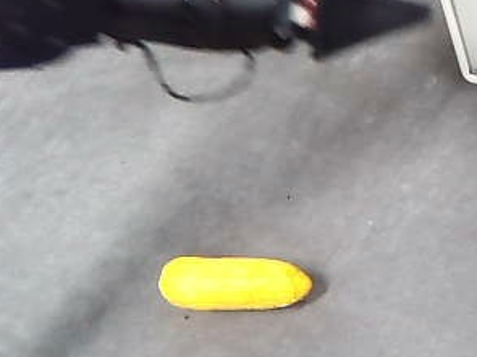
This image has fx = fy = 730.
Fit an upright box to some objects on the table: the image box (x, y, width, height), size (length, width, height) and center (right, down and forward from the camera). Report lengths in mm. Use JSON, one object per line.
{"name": "yellow toy corn", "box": [158, 257, 154, 53], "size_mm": [123, 35, 42], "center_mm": [0, 90, 582]}

